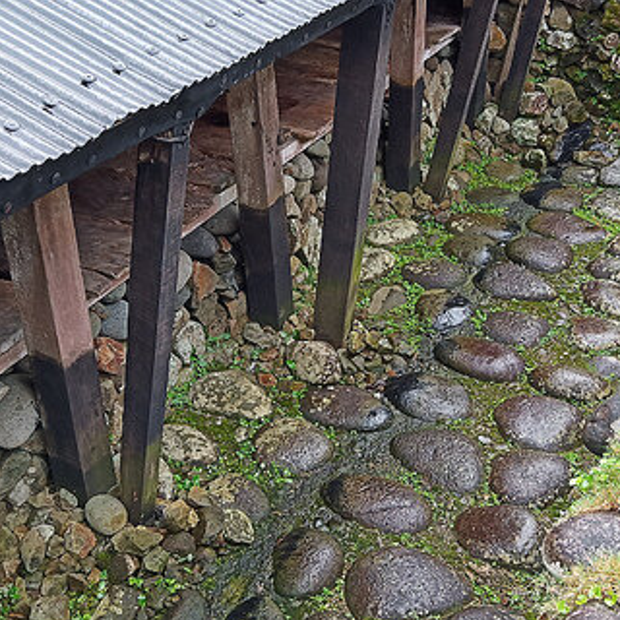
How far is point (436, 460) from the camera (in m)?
2.592
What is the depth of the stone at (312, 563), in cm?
219.1
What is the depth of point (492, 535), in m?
2.935
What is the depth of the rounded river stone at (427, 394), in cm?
290.2
